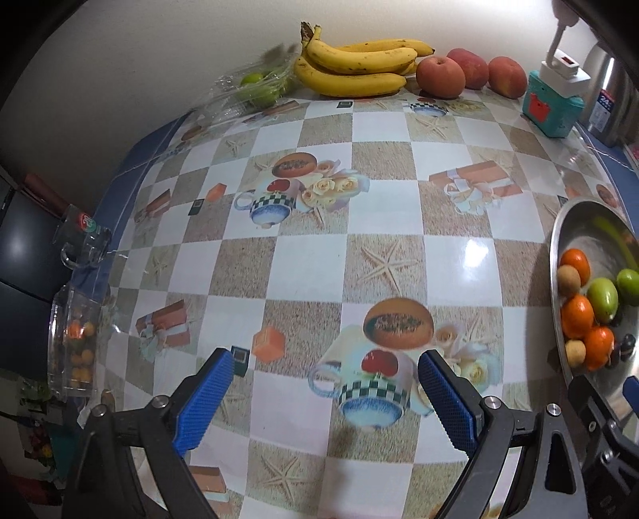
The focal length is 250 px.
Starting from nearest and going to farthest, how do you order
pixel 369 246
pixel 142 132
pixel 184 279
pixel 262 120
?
pixel 369 246 → pixel 184 279 → pixel 262 120 → pixel 142 132

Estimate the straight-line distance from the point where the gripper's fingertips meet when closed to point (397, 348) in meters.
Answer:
0.07

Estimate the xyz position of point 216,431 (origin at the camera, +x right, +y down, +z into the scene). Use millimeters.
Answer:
(-98, 138, 178)

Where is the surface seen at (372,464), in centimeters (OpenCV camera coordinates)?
(3.7, 13.9, 14.4)

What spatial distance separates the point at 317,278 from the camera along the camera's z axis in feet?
0.67

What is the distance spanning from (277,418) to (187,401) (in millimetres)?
124

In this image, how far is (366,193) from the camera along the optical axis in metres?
0.22

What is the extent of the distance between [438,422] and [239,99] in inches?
19.54

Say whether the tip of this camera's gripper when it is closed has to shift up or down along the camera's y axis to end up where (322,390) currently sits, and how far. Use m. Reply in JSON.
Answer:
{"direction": "down", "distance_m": 0.048}

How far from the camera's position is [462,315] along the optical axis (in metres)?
0.17

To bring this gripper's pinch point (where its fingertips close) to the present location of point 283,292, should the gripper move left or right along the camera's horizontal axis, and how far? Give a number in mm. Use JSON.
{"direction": "left", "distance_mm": 34}

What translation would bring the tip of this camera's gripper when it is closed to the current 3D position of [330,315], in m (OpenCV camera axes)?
(0.006, -0.007, 0.062)

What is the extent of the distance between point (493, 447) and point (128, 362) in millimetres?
354

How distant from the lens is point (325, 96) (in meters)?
0.30

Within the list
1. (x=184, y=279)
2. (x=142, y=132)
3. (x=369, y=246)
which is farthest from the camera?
(x=142, y=132)

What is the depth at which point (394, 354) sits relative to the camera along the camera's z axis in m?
0.17

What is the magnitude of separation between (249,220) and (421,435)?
25.4 cm

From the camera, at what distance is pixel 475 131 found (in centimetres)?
21.9

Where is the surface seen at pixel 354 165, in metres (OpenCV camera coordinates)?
(0.033, -0.122, 0.238)

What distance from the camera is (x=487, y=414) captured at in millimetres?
61

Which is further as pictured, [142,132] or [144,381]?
[142,132]

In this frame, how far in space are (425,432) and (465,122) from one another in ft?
1.12

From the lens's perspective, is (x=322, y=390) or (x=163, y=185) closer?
(x=322, y=390)

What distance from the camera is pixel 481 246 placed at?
180mm

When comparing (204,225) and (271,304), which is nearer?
(271,304)

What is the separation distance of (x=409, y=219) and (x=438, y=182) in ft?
0.19

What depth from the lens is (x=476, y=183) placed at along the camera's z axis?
0.20 metres
